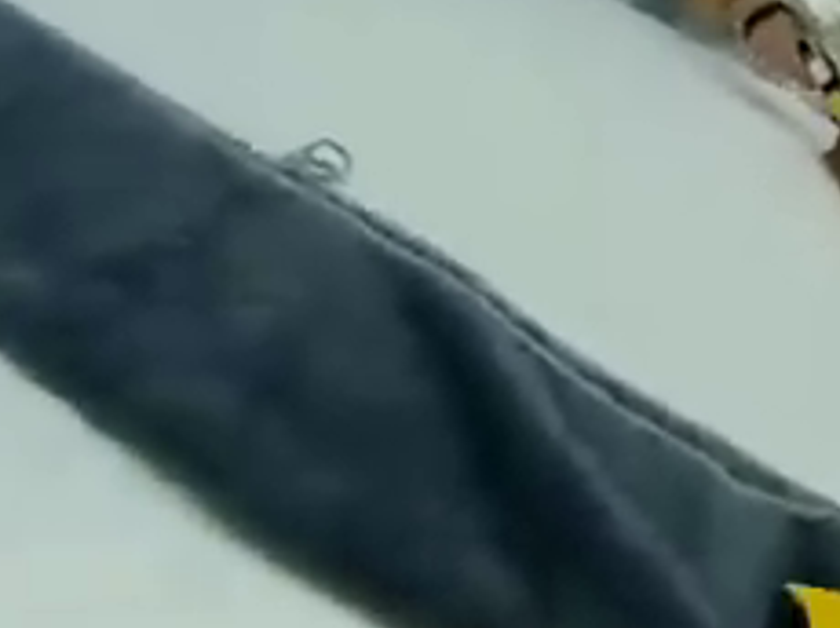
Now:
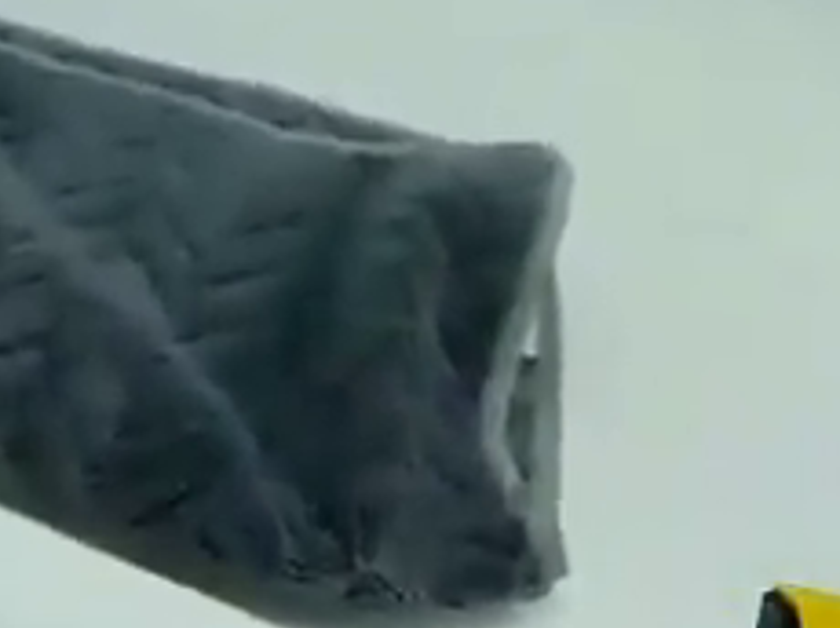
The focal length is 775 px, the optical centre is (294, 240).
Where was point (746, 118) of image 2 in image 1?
[421, 103]
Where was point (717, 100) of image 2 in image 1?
[394, 89]
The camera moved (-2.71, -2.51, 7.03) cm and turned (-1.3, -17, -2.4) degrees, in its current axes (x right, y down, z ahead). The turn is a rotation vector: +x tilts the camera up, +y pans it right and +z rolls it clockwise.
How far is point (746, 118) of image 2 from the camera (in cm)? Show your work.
In image 1: (421, 103)
Lens distortion: too large to triangulate
Estimated depth ~ 38.3 cm
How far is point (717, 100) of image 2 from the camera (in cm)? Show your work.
In image 1: (394, 89)
Lens distortion: too large to triangulate
Estimated depth ~ 39.1 cm
